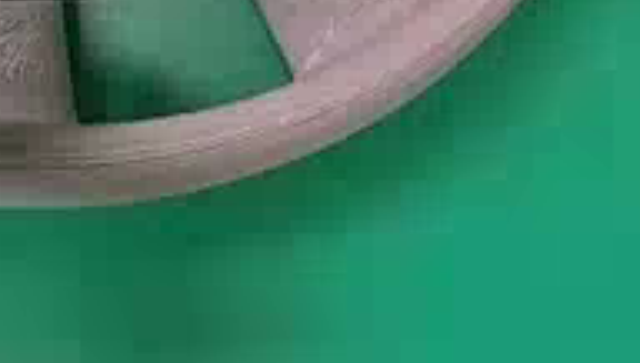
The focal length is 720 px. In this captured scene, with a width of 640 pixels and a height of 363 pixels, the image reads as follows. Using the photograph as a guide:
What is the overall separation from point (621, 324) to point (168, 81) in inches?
6.97

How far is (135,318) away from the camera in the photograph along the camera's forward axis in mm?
235

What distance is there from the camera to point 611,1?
0.256 m

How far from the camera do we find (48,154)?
18.8 centimetres

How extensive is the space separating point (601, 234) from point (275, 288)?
0.389 feet

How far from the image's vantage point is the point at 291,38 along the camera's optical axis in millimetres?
233

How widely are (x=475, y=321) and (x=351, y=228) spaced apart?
54 mm

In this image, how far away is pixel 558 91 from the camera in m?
0.252

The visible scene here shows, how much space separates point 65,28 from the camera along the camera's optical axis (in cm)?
23.3

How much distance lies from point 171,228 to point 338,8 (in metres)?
0.086

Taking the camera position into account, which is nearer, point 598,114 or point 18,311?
point 18,311

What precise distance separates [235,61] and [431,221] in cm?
8.1

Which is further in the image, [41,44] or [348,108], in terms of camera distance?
[41,44]

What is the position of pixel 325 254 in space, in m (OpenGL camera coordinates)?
(0.002, -0.024, -0.242)

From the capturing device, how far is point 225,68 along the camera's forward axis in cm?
23.8

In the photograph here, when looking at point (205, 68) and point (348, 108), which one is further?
point (205, 68)

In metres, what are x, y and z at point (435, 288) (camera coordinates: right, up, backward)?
(0.040, -0.037, -0.245)

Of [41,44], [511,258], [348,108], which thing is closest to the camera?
[348,108]

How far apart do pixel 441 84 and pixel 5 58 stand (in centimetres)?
12.8

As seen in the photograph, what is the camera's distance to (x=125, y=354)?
0.234m

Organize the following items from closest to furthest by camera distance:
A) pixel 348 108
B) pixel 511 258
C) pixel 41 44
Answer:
pixel 348 108 → pixel 41 44 → pixel 511 258

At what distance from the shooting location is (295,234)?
0.791ft

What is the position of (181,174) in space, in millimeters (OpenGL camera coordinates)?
(-33, 1, -193)
